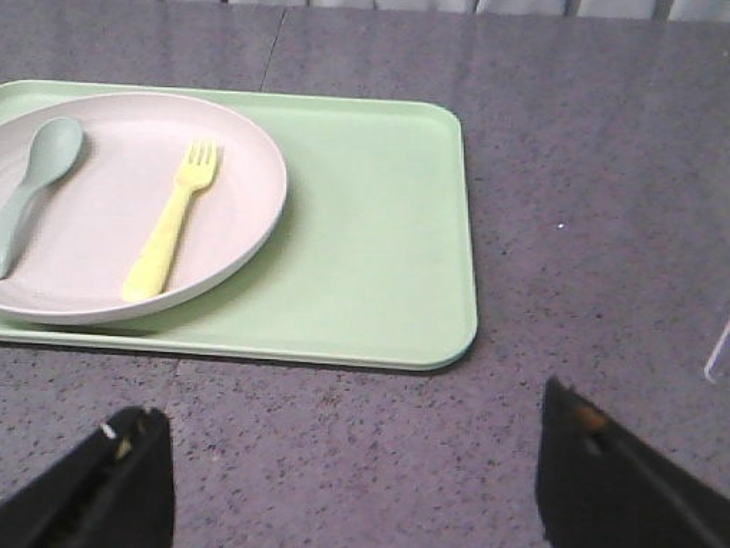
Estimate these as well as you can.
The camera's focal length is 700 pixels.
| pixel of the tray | (370,233) |
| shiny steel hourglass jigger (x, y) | Not in frame |
